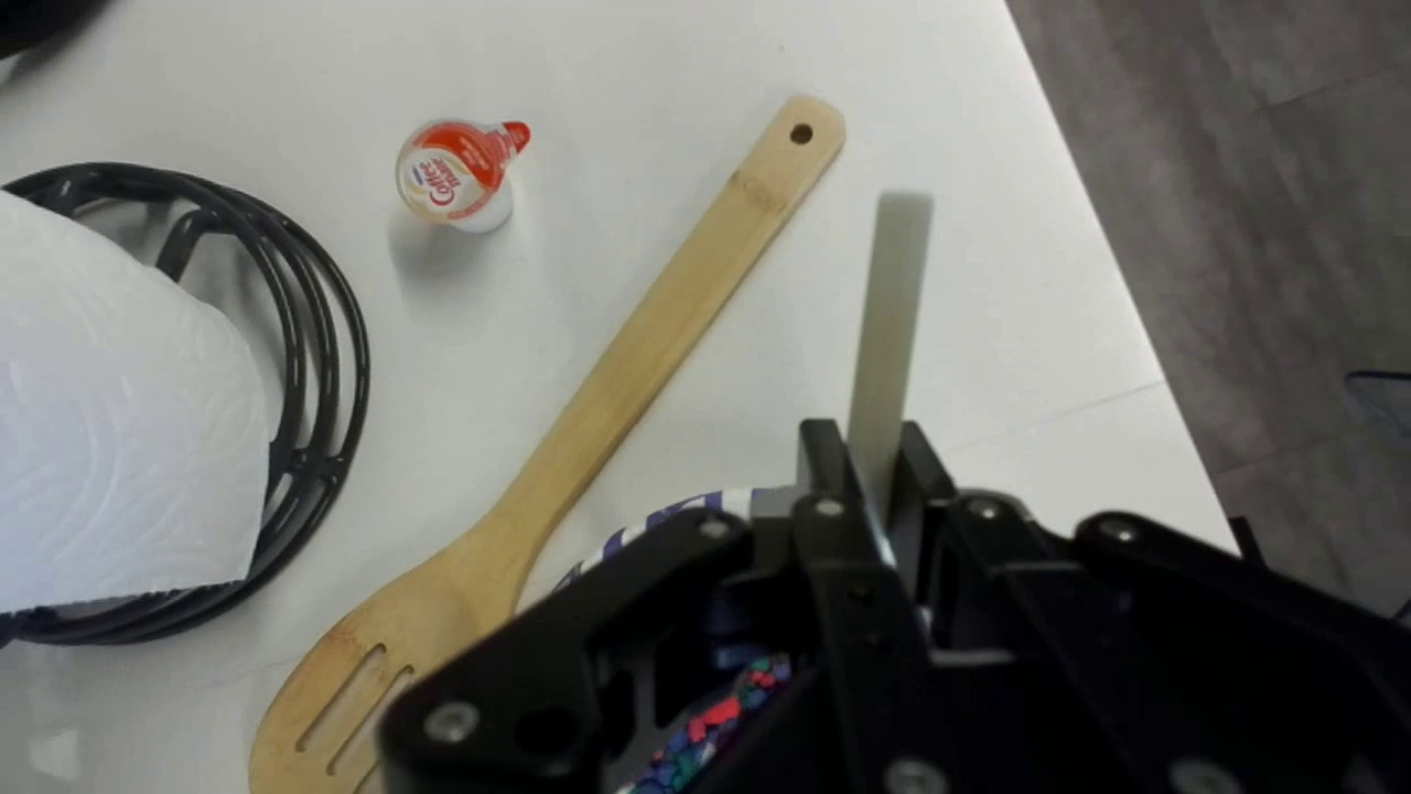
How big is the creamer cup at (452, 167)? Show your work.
True size ≈ 3.8 cm
Edges: (399, 154), (509, 181)
Size in the image = sqrt((509 - 399)^2 + (181 - 154)^2) = 113 px
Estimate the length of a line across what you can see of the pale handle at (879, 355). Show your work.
True size ≈ 1.0 cm
Edges: (857, 353), (912, 360)
Size in the image = sqrt((912 - 857)^2 + (360 - 353)^2) = 55 px
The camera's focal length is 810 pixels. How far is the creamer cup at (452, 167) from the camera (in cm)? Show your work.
Distance from the camera = focal length * true size / size in the image = 810 * 3.8 / 113 = 27.2 cm
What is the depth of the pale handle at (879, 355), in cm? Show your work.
Distance from the camera = focal length * true size / size in the image = 810 * 1.0 / 55 = 14.7 cm
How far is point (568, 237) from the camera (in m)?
0.292
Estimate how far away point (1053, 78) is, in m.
1.131
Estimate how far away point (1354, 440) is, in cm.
101.5
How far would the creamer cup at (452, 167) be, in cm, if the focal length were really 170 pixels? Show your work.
Distance from the camera = focal length * true size / size in the image = 170 * 3.8 / 113 = 5.7 cm
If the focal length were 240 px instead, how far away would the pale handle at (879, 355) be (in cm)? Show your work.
Distance from the camera = focal length * true size / size in the image = 240 * 1.0 / 55 = 4.4 cm
